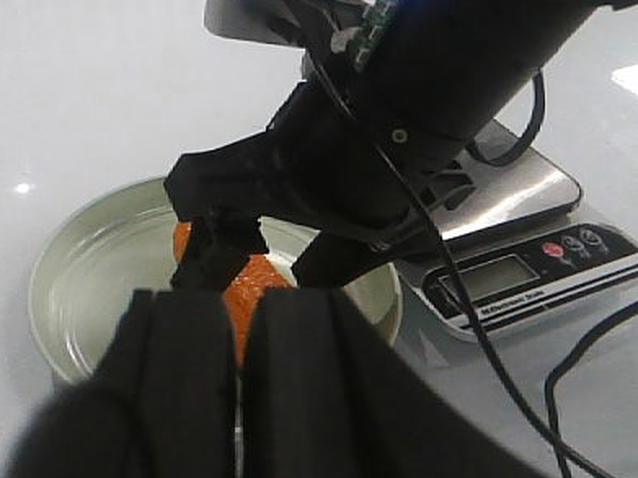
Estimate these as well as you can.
am i right that the spot at pixel (181,67) is further from camera than the spot at pixel (439,322)
Yes or no?
yes
Guess how far the spot at pixel (134,175) is from the lens. Reply in plain English.
Along the camera's viewing axis, the spot at pixel (134,175) is 21.5 inches out.
What's the straight distance from the spot at pixel (573,364) over to the spot at pixel (397,477)? Reply in plain English.
Taking depth into account, the spot at pixel (573,364) and the spot at pixel (397,477) are 15.8 inches apart.
Say how far the spot at pixel (221,420) is from the spot at pixel (134,175). Reply in plain English.
The Euclidean distance from the spot at pixel (221,420) to the spot at pixel (134,175) measures 18.9 inches.
What is the true 3D distance from the spot at pixel (181,67) to the spot at pixel (439,322)? Reply in plain English.
Taking depth into account, the spot at pixel (181,67) and the spot at pixel (439,322) are 13.8 inches apart.
